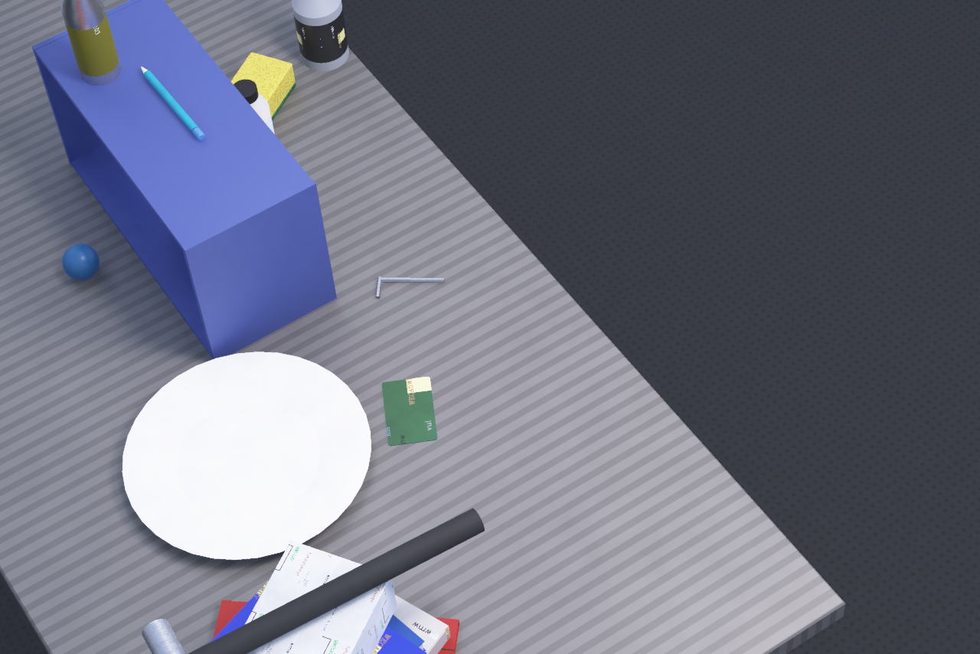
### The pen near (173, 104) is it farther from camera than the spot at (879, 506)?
no

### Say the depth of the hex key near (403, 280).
7.7 feet

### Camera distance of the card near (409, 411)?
7.4 feet

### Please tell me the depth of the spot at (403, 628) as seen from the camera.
6.7 feet

